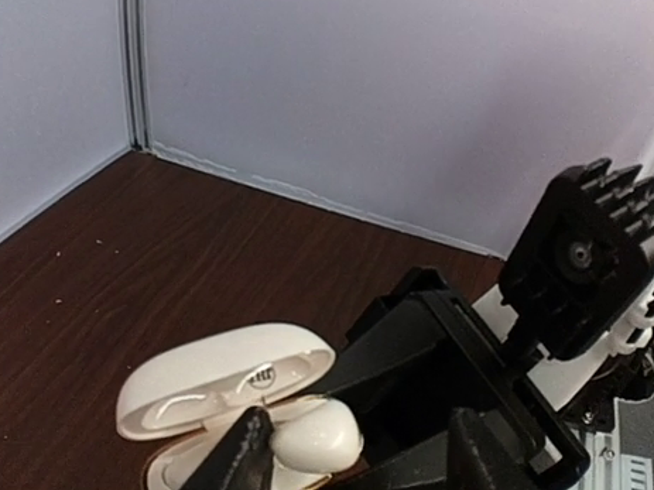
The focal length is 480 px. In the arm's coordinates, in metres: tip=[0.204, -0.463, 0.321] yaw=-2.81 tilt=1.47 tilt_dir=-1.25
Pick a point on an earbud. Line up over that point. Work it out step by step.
Earbud: at (321, 442)
Spot straight below the gripper: (358, 434)
Offset right in the image ≈ -0.008 m
Offset up in the image ≈ -0.004 m
Image right, in the arm's axes = (cos(yaw), sin(yaw)) = (cos(-2.81), sin(-2.81)) = (-0.946, -0.326)
Image up, in the arm's axes = (-sin(yaw), cos(yaw)) = (0.326, -0.946)
Move = offset right × image right + offset up × image up = -0.008 × (-0.946, -0.326) + (-0.004) × (0.326, -0.946) = (0.006, 0.006) m
New position = tip + move = (0.204, -0.463) + (0.006, 0.006) = (0.210, -0.457) m
Length of the move = √(0.006² + 0.006²) = 0.008 m
Already lined up (within 0.02 m)? 0.008 < 0.02, so yes
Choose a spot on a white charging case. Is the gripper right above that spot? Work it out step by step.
White charging case: at (192, 390)
Spot straight below the gripper: (358, 434)
Offset right in the image ≈ -0.035 m
Offset up in the image ≈ 0.002 m
Image right, in the arm's axes = (cos(yaw), sin(yaw)) = (cos(-2.81), sin(-2.81)) = (-0.946, -0.326)
Image up, in the arm's axes = (-sin(yaw), cos(yaw)) = (0.326, -0.946)
Move = offset right × image right + offset up × image up = -0.035 × (-0.946, -0.326) + 0.002 × (0.326, -0.946) = (0.034, 0.010) m
New position = tip + move = (0.204, -0.463) + (0.034, 0.010) = (0.238, -0.453) m
Length of the move = √(0.034² + 0.010²) = 0.035 m
Lined up (within 0.02 m)? 0.035 ≥ 0.02, so no
